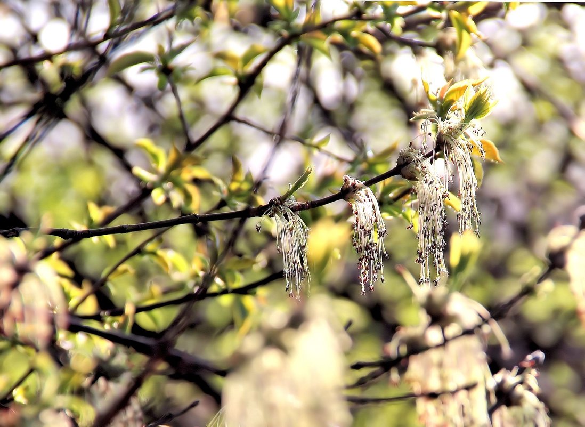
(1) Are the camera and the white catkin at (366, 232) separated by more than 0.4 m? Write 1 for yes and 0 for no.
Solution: 0
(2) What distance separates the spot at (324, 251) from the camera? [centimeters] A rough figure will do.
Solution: Around 27 cm
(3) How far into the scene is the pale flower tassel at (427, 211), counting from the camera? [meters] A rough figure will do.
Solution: Around 0.31 m
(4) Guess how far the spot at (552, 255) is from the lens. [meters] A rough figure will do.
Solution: Around 0.42 m
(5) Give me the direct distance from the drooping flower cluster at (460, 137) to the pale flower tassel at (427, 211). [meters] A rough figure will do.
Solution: Around 0.03 m
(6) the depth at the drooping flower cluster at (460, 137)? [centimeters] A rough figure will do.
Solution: Around 30 cm
